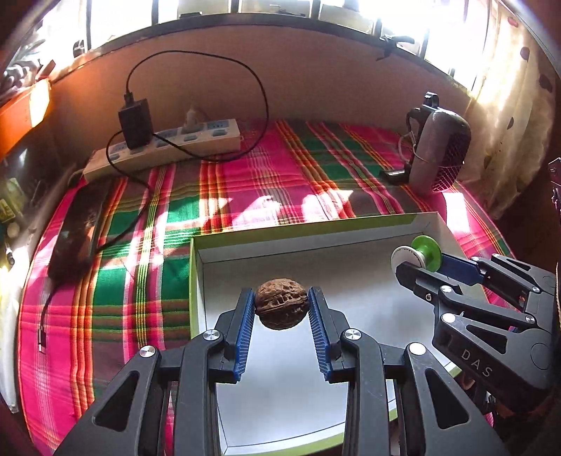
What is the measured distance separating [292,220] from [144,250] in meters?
0.15

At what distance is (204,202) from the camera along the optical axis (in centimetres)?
21.1

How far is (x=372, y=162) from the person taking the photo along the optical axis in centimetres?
30.9

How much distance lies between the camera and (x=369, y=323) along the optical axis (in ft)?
0.49

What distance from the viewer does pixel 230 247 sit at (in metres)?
0.16

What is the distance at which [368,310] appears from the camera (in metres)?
0.15

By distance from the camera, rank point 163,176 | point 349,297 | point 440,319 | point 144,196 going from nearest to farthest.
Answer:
point 440,319 → point 349,297 → point 144,196 → point 163,176

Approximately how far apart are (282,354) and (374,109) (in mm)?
495

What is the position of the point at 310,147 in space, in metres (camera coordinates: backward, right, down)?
(-0.313, 0.047, -0.140)

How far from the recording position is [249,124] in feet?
1.15

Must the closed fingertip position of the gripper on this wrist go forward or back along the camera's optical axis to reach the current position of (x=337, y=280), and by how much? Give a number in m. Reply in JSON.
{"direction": "forward", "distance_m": 0.039}

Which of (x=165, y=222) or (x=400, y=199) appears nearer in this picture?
(x=165, y=222)

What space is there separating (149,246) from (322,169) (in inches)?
8.95

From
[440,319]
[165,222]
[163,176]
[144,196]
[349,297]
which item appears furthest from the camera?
[163,176]

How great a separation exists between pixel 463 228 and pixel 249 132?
0.38m

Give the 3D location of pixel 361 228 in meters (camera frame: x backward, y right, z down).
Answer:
(-0.177, 0.069, -0.009)

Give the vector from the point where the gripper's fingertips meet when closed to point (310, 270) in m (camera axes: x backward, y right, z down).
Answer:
(-0.043, 0.024, -0.008)

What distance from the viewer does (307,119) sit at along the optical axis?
39.1 centimetres

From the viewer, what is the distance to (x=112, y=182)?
224 mm

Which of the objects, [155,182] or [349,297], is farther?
[155,182]

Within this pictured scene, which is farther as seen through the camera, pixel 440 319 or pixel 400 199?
pixel 400 199

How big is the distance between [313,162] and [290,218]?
118 mm

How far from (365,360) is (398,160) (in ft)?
1.23

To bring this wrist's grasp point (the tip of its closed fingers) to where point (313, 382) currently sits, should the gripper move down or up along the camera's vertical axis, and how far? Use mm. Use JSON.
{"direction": "down", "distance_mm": 61}

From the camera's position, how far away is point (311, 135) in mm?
345

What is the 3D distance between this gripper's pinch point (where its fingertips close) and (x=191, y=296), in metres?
0.05

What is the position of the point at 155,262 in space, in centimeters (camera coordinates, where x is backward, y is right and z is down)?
(-16.5, -10.9, 2.1)
